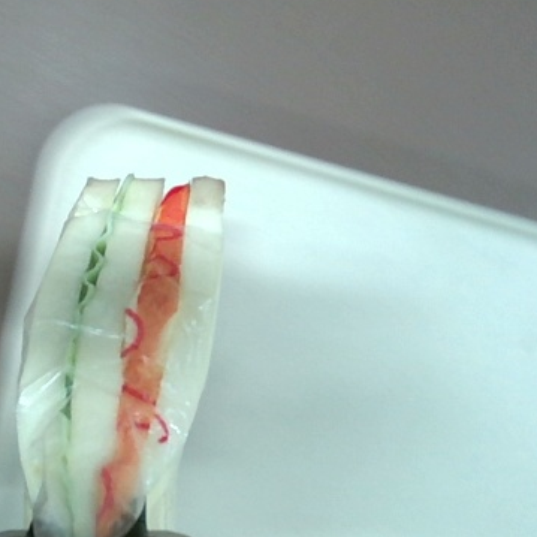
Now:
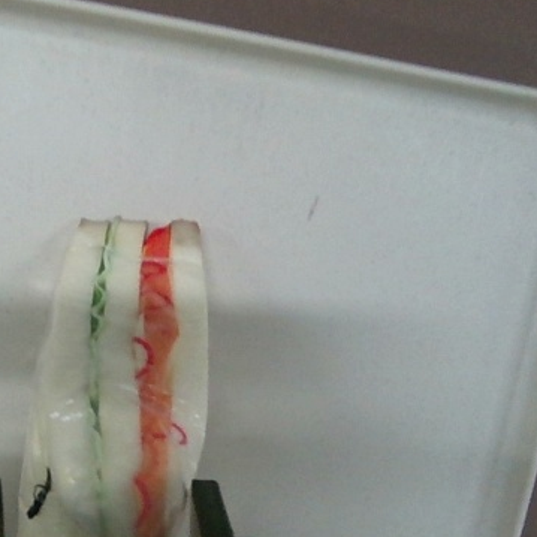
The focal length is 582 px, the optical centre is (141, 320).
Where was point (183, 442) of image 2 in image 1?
moved
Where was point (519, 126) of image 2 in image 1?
out of view
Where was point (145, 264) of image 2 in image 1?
moved
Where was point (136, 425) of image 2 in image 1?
moved
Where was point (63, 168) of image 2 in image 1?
[361, 297]
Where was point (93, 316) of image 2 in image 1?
moved
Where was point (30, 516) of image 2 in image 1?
moved
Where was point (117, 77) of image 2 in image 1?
[414, 237]
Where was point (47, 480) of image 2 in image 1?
moved
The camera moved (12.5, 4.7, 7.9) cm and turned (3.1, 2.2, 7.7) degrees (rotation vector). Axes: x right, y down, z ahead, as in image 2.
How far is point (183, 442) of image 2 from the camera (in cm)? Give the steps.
Same point in image 1: it moved, so can't triangulate
Depth by eye ≈ 16.9 cm
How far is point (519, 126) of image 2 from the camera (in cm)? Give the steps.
Same point in image 1: out of view, so can't triangulate
Depth by eye ≈ 23.3 cm
